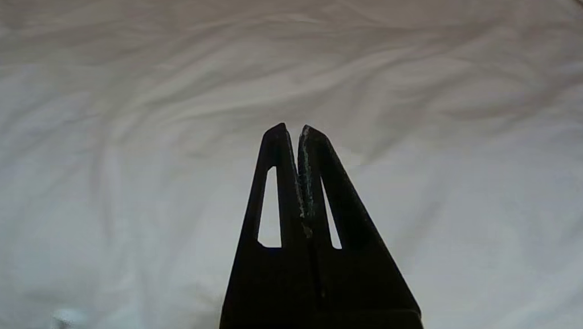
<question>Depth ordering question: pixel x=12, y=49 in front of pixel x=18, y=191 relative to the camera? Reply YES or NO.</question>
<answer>NO</answer>
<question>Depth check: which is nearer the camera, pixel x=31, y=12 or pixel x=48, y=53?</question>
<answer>pixel x=48, y=53</answer>
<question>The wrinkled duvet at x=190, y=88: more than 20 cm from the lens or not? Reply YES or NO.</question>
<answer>YES</answer>
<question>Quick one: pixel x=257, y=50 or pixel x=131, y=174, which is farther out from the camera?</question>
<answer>pixel x=257, y=50</answer>
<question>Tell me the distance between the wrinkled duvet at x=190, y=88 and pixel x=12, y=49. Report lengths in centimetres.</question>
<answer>28.5</answer>
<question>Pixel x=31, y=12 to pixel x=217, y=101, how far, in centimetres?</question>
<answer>45.5</answer>
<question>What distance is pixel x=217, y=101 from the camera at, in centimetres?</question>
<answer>45.5</answer>
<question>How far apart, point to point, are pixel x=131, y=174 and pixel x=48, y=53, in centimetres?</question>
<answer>24.9</answer>
